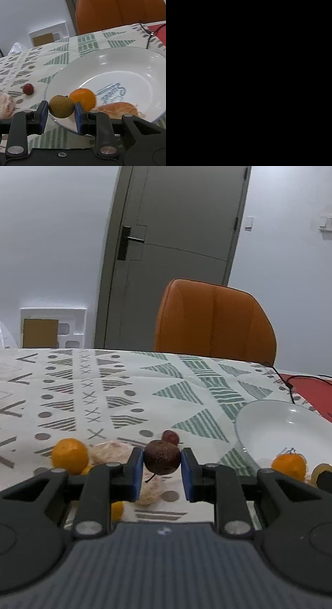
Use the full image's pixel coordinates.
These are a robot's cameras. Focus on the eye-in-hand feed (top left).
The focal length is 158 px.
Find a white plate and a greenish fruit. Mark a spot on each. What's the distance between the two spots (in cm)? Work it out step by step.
White plate: pixel (161, 73), depth ≈ 21.4 cm
Greenish fruit: pixel (61, 106), depth ≈ 13.4 cm
Difference across the image ≈ 15.9 cm
Depth difference = 21.4 − 13.4 = 8.0 cm
Distance = √(difference across the image² + depth difference²) = √(15.9² + 8.0²) = 17.8 cm
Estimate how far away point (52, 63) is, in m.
0.424
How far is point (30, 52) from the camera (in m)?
0.568
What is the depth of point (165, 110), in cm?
14.4
